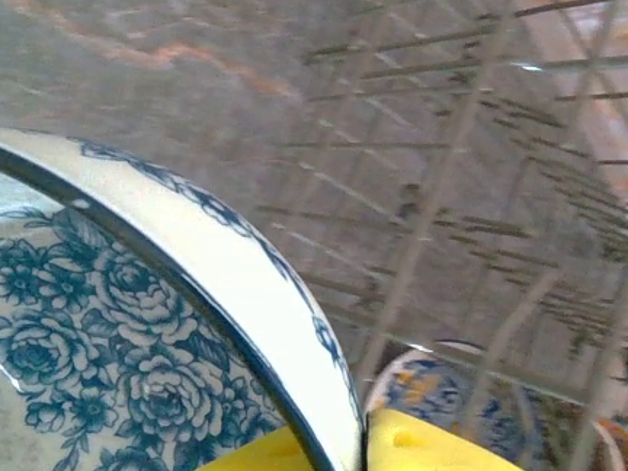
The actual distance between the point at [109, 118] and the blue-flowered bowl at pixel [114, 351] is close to 7.9 inches.
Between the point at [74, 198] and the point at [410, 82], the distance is 15.6 inches.
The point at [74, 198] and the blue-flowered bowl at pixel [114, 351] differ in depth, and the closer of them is the point at [74, 198].
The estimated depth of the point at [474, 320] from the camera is 20.4 inches.
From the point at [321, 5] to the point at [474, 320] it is 12.0 inches.
